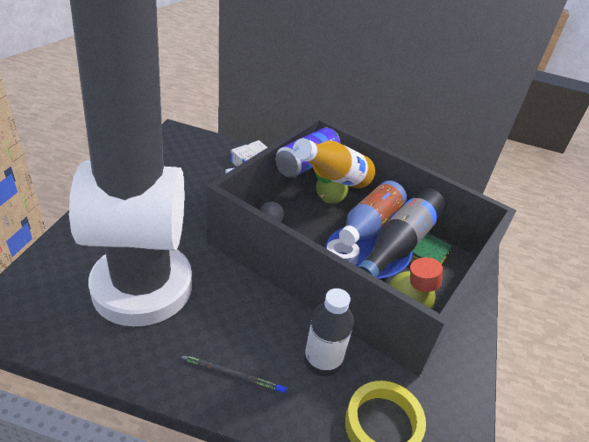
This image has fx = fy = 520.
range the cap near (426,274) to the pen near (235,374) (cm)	29.2
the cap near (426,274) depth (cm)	71.2
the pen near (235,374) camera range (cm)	68.3
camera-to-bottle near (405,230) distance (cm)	78.3
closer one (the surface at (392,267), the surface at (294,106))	surface at (392,267)
